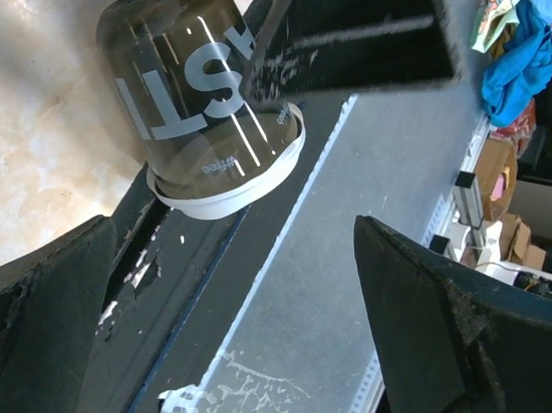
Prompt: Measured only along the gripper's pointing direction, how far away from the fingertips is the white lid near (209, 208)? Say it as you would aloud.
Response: four centimetres

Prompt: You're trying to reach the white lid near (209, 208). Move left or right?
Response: left

